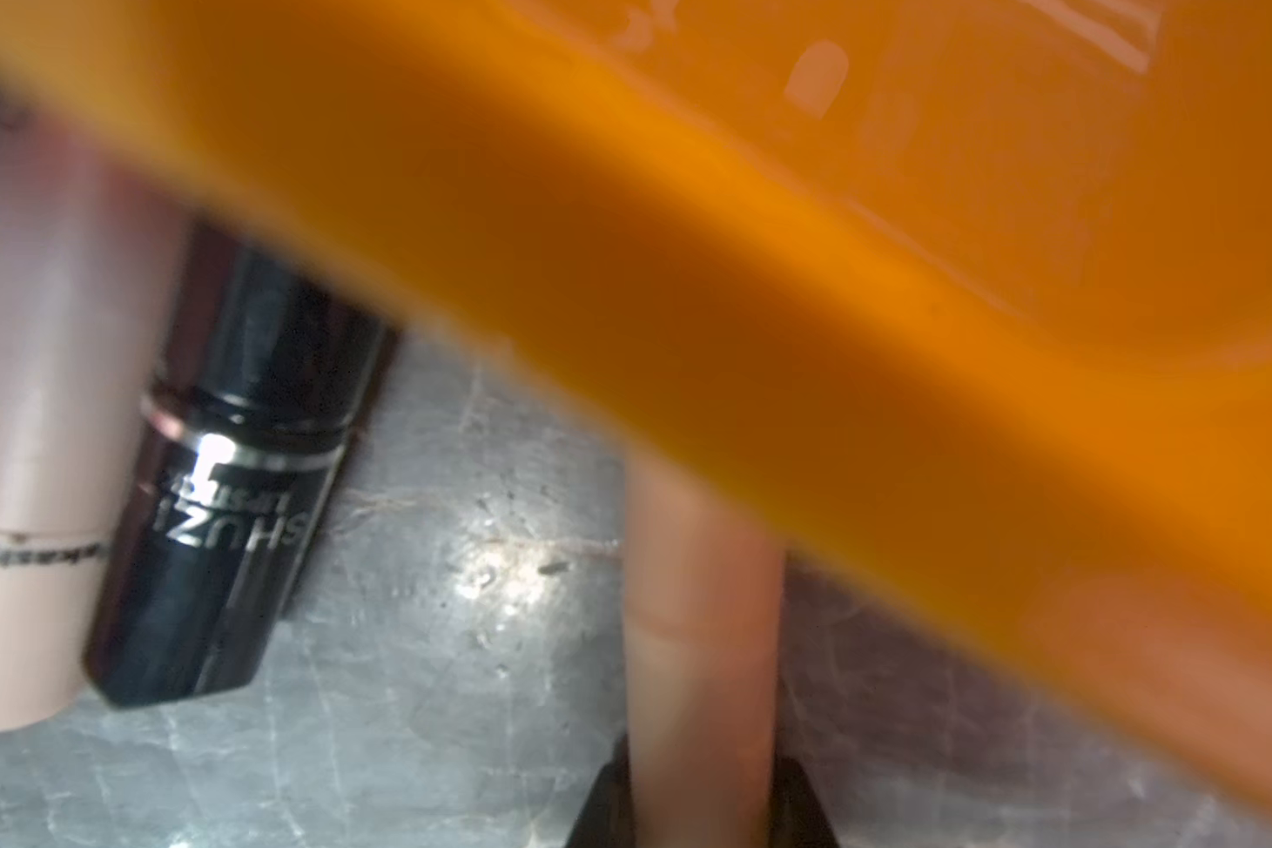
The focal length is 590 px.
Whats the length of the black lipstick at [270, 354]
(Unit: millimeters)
55 millimeters
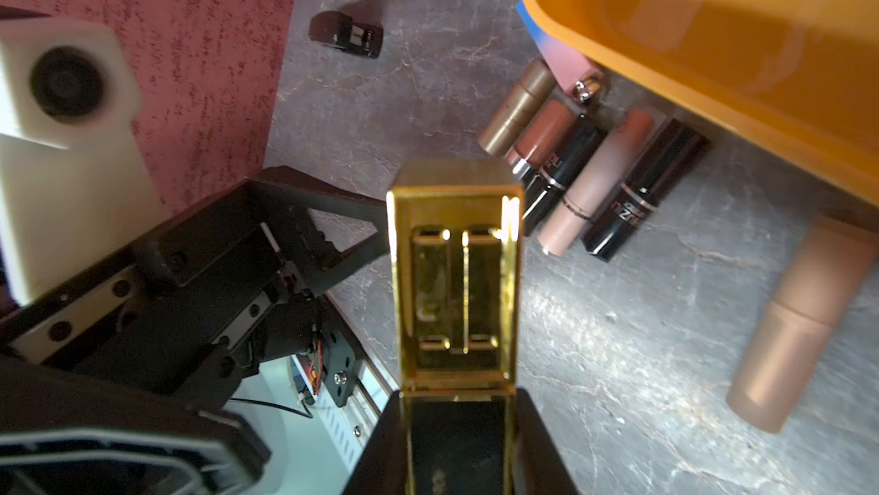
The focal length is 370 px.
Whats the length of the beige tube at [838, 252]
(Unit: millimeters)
84 millimeters
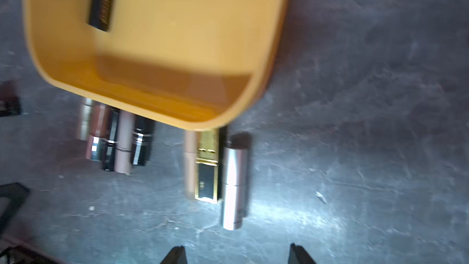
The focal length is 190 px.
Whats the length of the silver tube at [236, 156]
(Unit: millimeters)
75 millimeters
